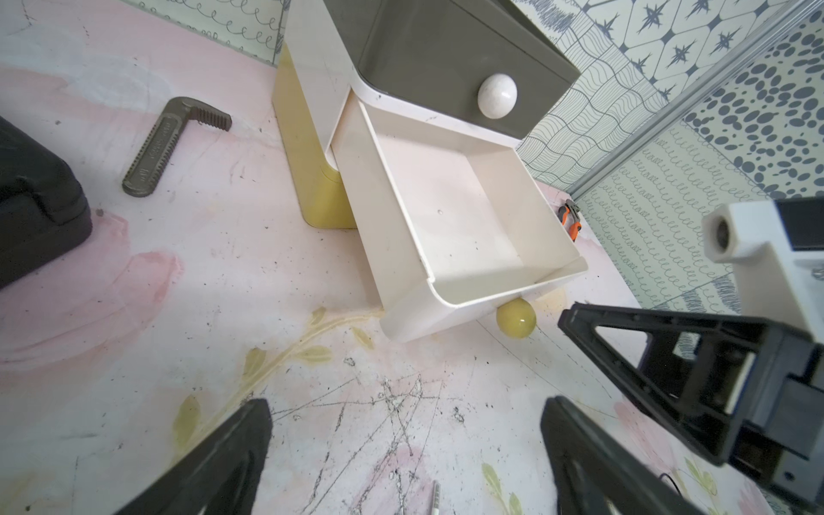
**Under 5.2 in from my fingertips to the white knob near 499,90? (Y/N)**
N

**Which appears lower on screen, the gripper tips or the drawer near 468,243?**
the gripper tips

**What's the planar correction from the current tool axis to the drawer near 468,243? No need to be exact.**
6 cm right, 3 cm down

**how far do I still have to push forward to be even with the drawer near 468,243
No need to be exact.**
19 cm

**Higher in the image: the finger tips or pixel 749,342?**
pixel 749,342

